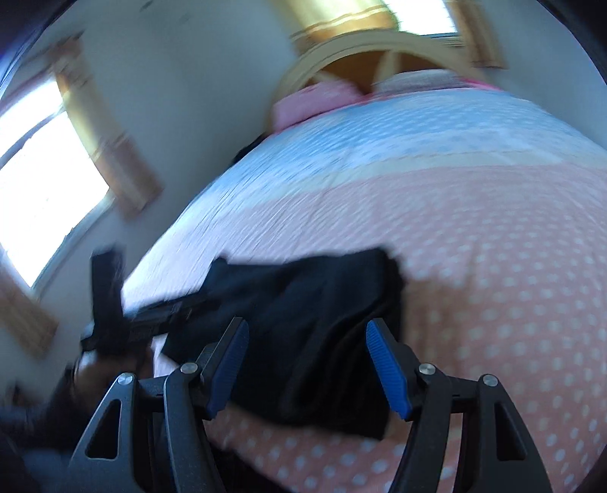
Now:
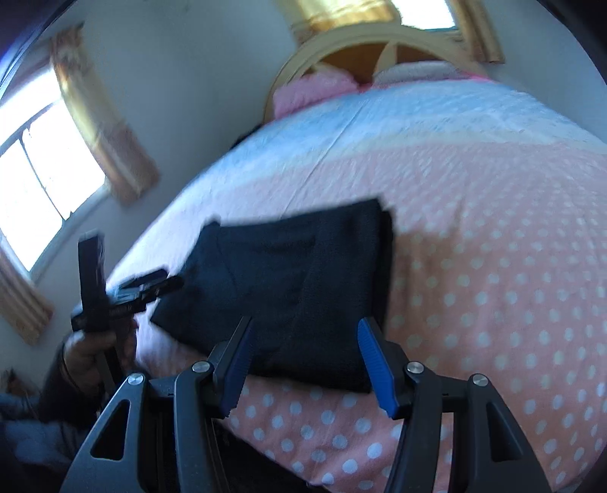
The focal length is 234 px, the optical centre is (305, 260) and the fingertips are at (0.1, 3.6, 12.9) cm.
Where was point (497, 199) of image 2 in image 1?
[511, 239]
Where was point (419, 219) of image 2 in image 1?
[434, 264]
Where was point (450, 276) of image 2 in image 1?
[465, 329]
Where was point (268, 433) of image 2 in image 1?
[292, 471]
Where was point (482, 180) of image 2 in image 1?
[495, 215]
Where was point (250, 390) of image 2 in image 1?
[274, 433]
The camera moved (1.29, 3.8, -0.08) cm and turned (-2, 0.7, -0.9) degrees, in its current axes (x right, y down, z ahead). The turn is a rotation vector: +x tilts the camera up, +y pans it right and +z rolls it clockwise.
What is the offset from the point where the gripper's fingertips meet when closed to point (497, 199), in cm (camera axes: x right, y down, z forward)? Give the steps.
Same point in image 1: (511, 239)
Lens distortion: too large to triangulate
Depth by eye ≈ 17.2 cm
Right of the camera ≈ 19.7 cm
Down from the camera ≈ -6.3 cm
From the fingertips = (right, down, depth) − fingertips = (19.7, -6.3, 17.2) − (0.1, 3.6, 12.9) = (19.6, -9.9, 4.3) cm
Is that point where the fingertips would close? no
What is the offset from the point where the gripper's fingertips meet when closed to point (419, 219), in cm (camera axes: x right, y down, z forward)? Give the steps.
Same point in image 1: (434, 264)
Lens distortion: too large to triangulate
Depth by eye ≈ 20.5 cm
Right of the camera ≈ 11.0 cm
Down from the camera ≈ -4.0 cm
From the fingertips = (right, down, depth) − fingertips = (11.0, -4.0, 20.5) − (0.1, 3.6, 12.9) = (10.9, -7.6, 7.6) cm
Is that point where the fingertips would close? no
